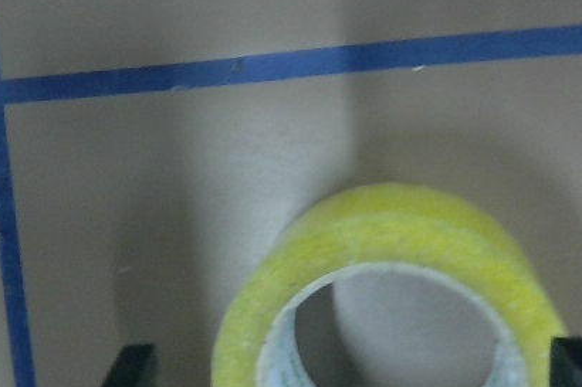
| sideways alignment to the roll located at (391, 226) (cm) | right 1.4 |
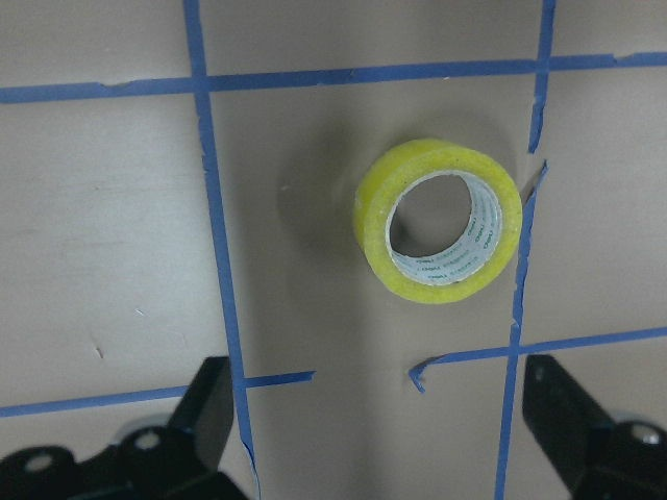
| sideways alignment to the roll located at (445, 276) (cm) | right 5.8 |
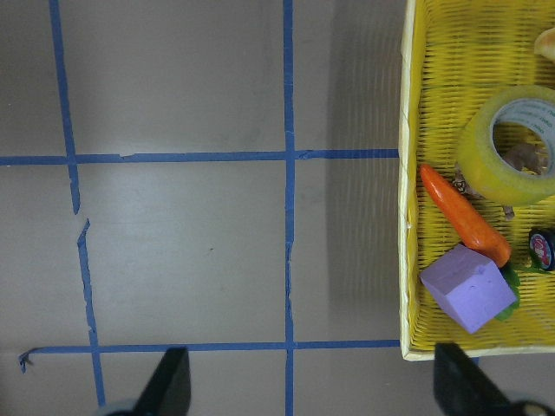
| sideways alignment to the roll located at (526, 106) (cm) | right 22.9 |
